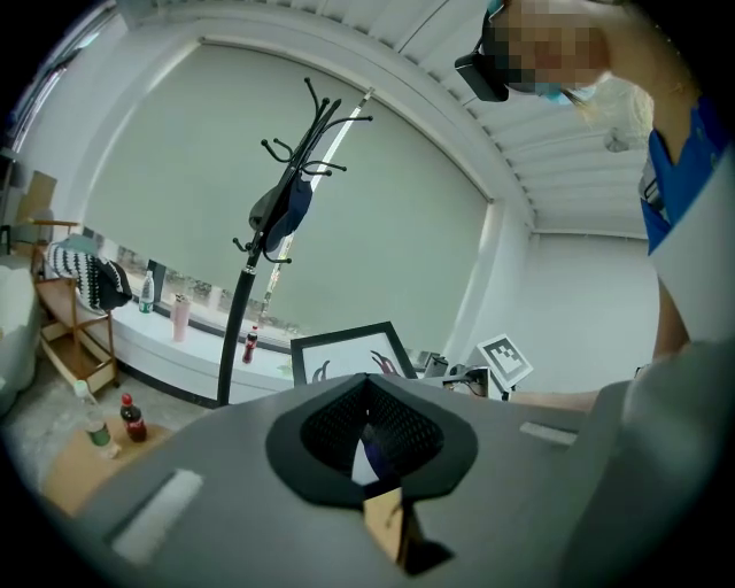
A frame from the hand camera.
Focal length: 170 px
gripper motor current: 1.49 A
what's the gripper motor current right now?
1.49 A
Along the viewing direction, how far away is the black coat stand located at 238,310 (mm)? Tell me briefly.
It's 501 millimeters away.
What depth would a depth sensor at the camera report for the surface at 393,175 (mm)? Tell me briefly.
Approximately 1225 millimeters.
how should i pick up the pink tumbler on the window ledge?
grip it gently around the middle, keep it upright
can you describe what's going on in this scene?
it's a fisheye view of a bright room with a big window blind, a black coat stand with a cap on it, and a wooden chair with patterned fabric over it. there are bottles on the window ledge and on a small wooden table. a person in blue with a device on their head is leaning in at the right.
